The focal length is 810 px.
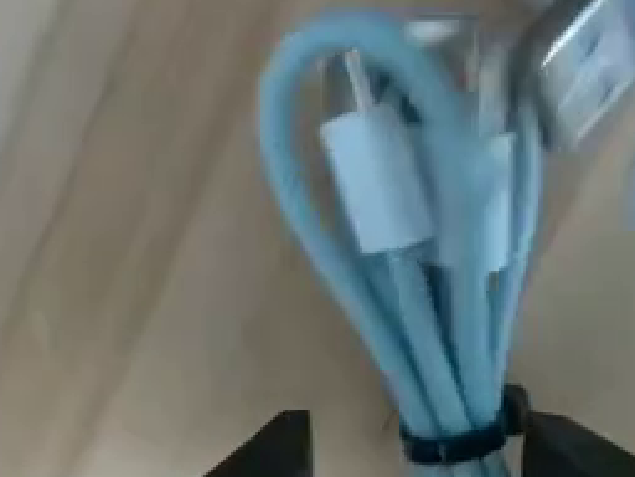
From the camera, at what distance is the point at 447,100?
0.285 ft

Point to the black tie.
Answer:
(460, 438)

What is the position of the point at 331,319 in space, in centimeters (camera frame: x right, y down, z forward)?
(0.2, 1.0, 10.0)

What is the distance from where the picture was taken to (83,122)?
96 mm

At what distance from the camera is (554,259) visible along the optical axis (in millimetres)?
97

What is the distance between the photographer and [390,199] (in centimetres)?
8.9

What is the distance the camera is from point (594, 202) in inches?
3.78

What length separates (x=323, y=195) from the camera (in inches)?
3.79

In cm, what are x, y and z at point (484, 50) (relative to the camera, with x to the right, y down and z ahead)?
(1.8, -2.0, 8.9)

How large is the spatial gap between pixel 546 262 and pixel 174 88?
0.05 metres

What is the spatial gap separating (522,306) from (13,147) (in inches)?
2.48

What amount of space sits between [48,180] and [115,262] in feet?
0.04

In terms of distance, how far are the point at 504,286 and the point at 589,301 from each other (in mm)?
13

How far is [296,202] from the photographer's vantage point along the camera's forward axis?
93 millimetres

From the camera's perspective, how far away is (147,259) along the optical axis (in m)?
0.10
